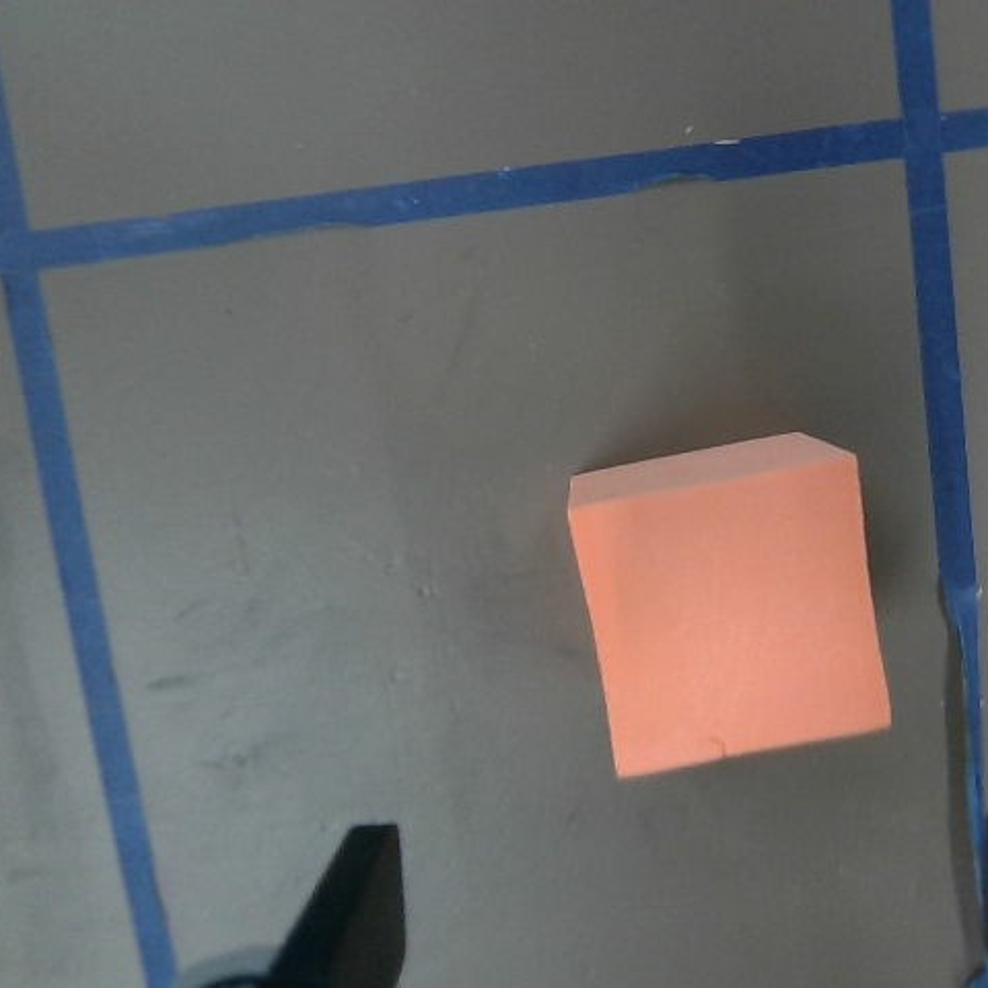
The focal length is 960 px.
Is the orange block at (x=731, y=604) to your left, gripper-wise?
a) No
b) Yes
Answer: a) No
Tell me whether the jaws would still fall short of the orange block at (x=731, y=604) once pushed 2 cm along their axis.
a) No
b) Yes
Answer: b) Yes
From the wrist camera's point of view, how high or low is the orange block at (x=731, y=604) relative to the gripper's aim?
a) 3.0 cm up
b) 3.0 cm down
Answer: a) 3.0 cm up
